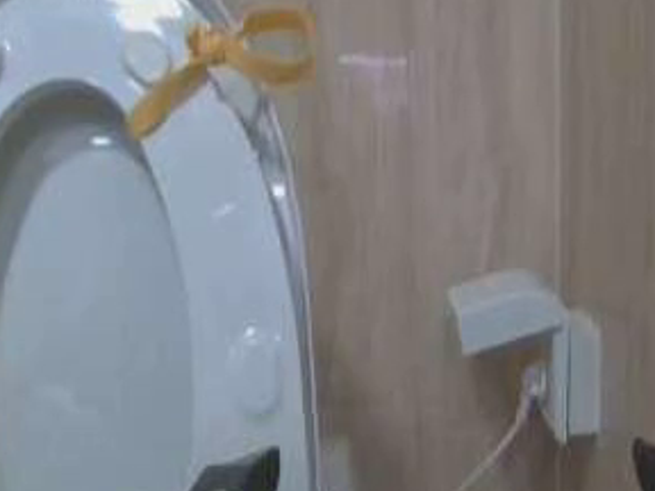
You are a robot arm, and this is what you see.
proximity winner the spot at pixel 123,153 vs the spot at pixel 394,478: The spot at pixel 123,153.
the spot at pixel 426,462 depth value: 0.889 m.
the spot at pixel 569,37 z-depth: 0.822 m.
